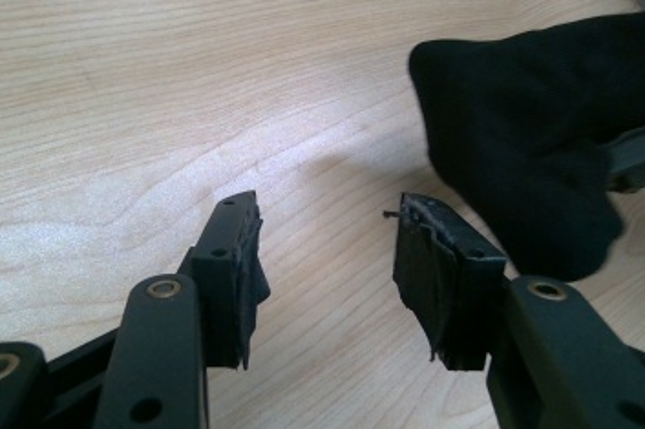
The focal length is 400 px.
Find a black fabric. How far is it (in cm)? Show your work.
Location: (532, 95)
Edges: (541, 31), (576, 279)
Size in the image = √((576 − 541)² + (279 − 31)²) = 250 px
Actual size ≈ 6.4 cm
Depth = focal length × actual size ÷ size in the image = 400 × 6.4 ÷ 250 = 10.2 cm
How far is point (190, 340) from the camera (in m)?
0.060
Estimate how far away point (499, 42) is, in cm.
10.5
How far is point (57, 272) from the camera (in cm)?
12.0
